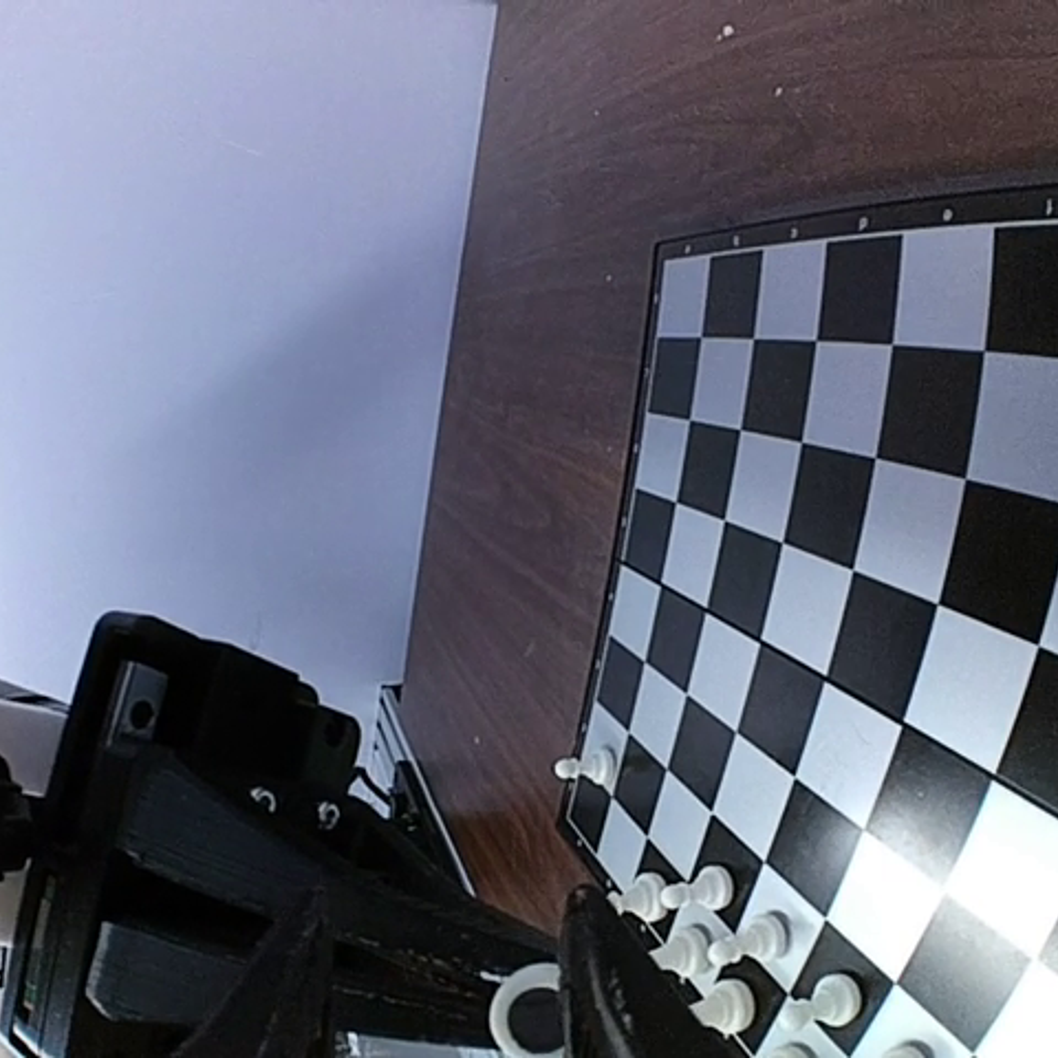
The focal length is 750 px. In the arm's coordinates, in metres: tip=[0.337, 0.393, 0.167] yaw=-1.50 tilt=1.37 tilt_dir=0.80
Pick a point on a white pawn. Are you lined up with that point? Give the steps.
White pawn: pixel (836, 1001)
Where the gripper would land if lowered vertically: (447, 923)
Gap right in the picture ~ -0.055 m, after correcting for the viewing angle (in raw pixels, the point is right of the landing spot)
Gap up in the picture ~ -0.046 m
Picture right, in the arm's axes = (cos(yaw), sin(yaw)) = (cos(-1.50), sin(-1.50)) = (0.071, -0.997)
Picture up, in the arm's axes = (-sin(yaw), cos(yaw)) = (0.997, 0.071)
Move = gap right * picture right + gap up * picture up = -0.055 * (0.071, -0.997) + (-0.046) * (0.997, 0.071) = (-0.050, 0.052) m
New position = tip + move = (0.337, 0.393) + (-0.050, 0.052) = (0.287, 0.445) m
Distance to move = sqrt((-0.050)**2 + 0.052**2) = 0.072 m
Lined up (within 0.02 m)? 0.072 >= 0.02, so no
